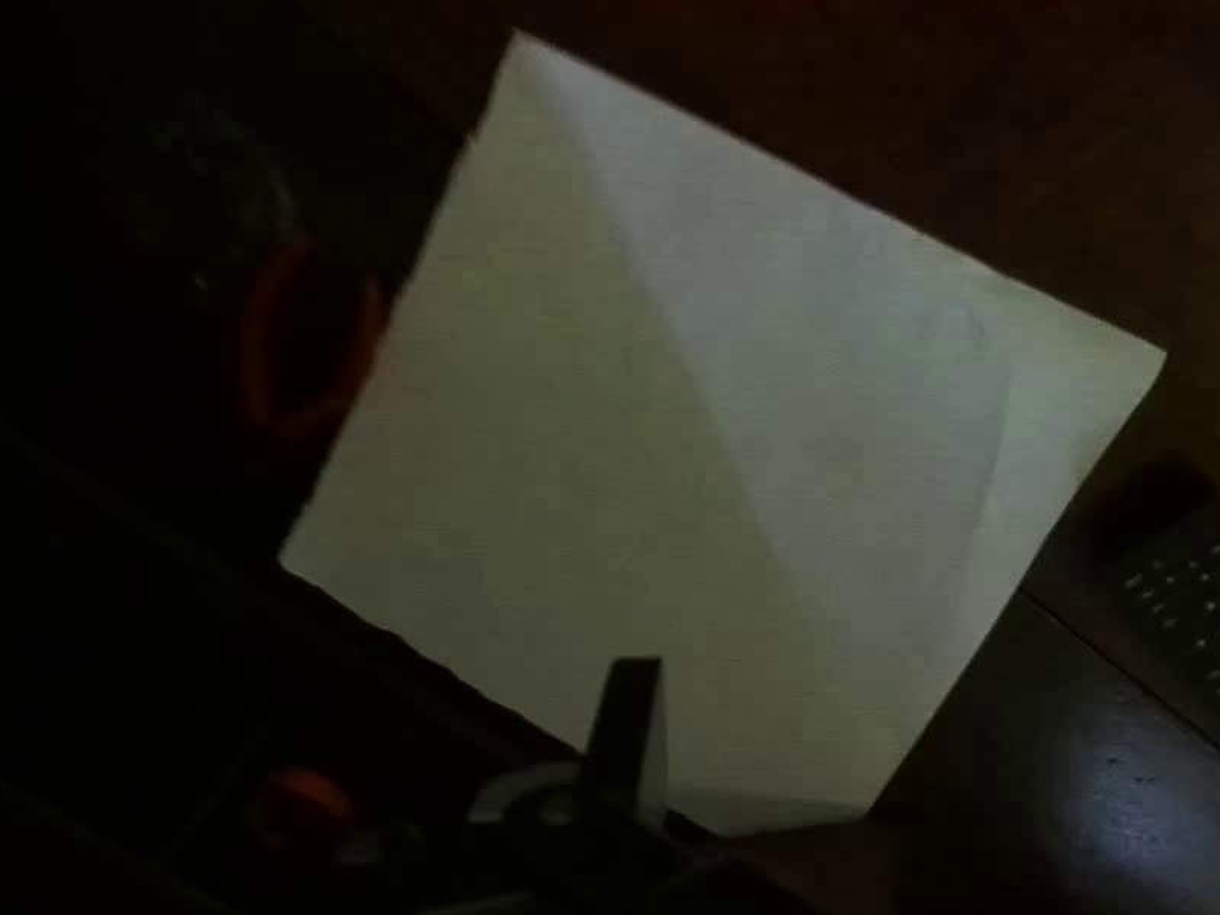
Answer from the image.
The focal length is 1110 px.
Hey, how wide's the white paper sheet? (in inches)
10.6
